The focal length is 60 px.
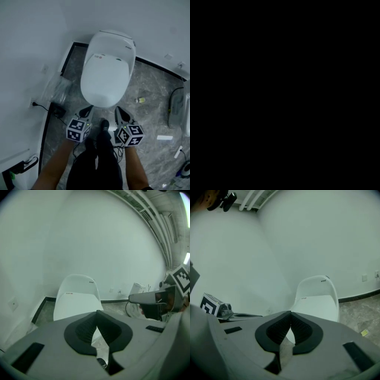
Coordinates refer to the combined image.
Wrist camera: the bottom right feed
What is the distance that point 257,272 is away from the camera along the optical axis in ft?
2.300

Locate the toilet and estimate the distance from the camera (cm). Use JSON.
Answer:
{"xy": [317, 299], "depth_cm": 39.8}

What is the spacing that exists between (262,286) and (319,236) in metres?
0.937

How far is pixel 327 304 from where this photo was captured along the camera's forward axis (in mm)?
305

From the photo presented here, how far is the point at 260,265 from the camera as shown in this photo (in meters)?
0.747

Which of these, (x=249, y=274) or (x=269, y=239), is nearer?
(x=249, y=274)

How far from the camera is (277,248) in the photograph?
855 millimetres

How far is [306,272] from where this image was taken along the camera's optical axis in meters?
0.747

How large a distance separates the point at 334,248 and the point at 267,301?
3.391ft

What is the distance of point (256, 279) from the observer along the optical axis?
67.9cm

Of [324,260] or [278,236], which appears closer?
[324,260]

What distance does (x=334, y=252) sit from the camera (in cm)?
42.2

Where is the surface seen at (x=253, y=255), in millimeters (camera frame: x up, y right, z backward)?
(393, -439, -684)

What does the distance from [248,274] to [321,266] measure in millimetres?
895

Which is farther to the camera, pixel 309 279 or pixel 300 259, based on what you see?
pixel 300 259

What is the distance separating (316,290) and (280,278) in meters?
0.646

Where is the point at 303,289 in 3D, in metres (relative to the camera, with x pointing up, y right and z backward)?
(-0.045, 0.188, -0.552)

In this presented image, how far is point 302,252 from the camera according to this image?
0.667 metres
